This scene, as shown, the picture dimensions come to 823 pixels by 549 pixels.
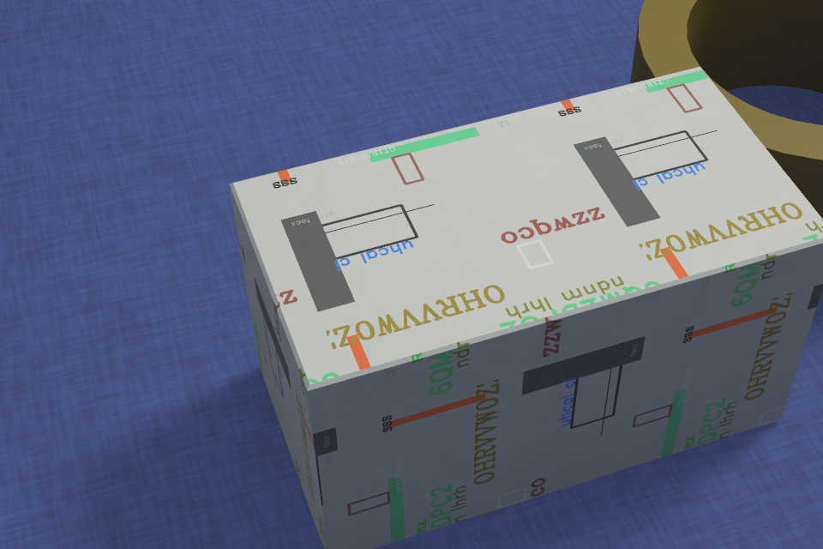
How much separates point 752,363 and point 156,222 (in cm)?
18.3

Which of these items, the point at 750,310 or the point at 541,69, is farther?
the point at 541,69

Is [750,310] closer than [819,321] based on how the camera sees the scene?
Yes

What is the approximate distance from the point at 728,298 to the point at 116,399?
0.539ft

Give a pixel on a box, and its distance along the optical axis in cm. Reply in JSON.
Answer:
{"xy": [525, 303], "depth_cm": 28.3}

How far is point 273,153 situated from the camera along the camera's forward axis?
421 mm

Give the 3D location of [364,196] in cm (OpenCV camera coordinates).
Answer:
(-1.1, -1.8, 30.7)

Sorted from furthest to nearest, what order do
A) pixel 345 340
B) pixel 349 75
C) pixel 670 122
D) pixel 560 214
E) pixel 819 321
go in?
pixel 349 75, pixel 819 321, pixel 670 122, pixel 560 214, pixel 345 340

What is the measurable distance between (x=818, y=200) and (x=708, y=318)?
7.5 cm

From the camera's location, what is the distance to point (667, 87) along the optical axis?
1.087ft

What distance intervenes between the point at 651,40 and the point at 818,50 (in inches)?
3.06

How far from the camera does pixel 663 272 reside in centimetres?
28.9

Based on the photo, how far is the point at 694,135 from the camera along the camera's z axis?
1.046 ft

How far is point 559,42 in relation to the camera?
1.500ft

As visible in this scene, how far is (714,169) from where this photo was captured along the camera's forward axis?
1.019 feet

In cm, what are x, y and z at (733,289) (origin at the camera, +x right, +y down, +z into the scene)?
(7.2, 0.3, 29.6)

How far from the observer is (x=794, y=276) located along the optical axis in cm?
30.1

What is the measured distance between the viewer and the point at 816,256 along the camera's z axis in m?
0.298
